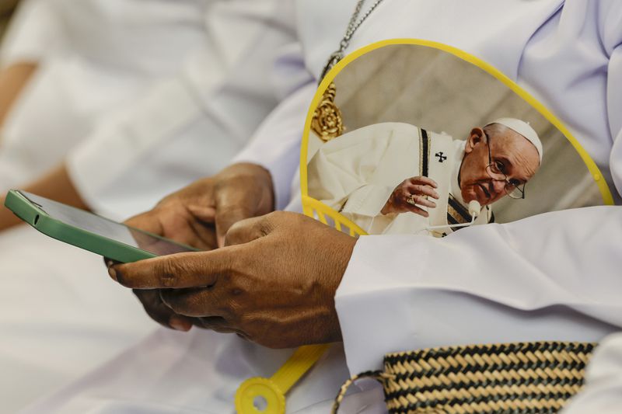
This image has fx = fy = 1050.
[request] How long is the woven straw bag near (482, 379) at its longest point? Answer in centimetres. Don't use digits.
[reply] eighteen centimetres
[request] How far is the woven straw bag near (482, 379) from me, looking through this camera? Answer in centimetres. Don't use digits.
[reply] seventy-seven centimetres
